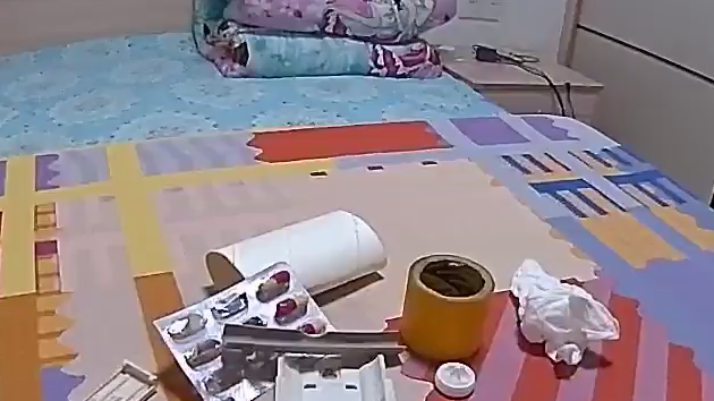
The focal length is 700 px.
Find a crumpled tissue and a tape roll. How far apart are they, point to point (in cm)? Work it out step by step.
Crumpled tissue: pixel (561, 312), depth ~ 39.1 cm
Tape roll: pixel (448, 306), depth ~ 36.7 cm
Offset across the image ~ 6.7 cm
Depth offset = 39.1 - 36.7 = 2.4 cm
Straight-line distance = sqrt(offset across the image**2 + depth offset**2) = sqrt(6.7**2 + 2.4**2) = 7.1 cm
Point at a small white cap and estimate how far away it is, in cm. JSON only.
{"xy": [453, 380], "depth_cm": 36.0}
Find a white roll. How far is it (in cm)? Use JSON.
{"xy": [315, 247], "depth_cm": 41.1}
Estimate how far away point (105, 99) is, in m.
1.441
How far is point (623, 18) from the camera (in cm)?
227.4
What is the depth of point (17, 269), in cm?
40.2
